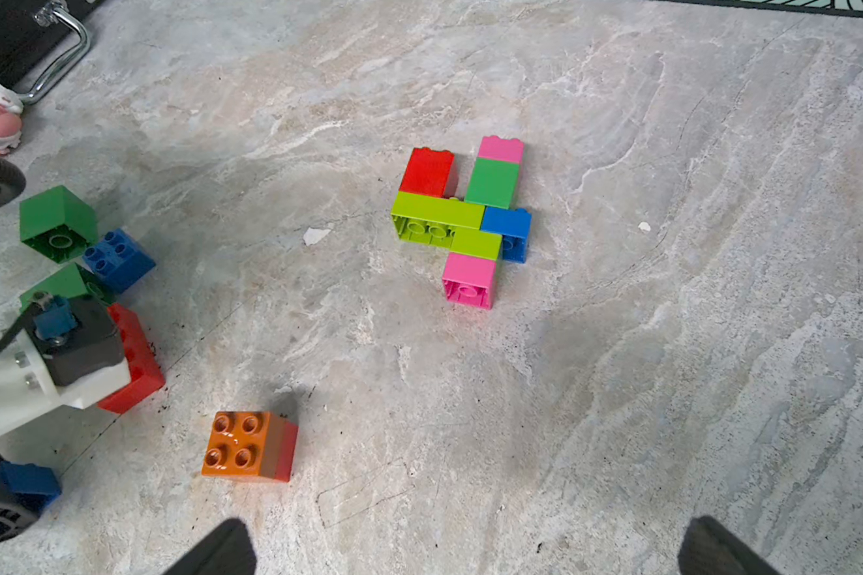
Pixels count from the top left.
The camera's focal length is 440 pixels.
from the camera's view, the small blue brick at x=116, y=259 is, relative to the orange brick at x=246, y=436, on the left.
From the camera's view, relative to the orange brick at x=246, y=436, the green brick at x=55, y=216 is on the left.
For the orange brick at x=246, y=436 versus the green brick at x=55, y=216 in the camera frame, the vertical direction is down.
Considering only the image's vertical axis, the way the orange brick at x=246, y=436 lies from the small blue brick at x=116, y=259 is down.
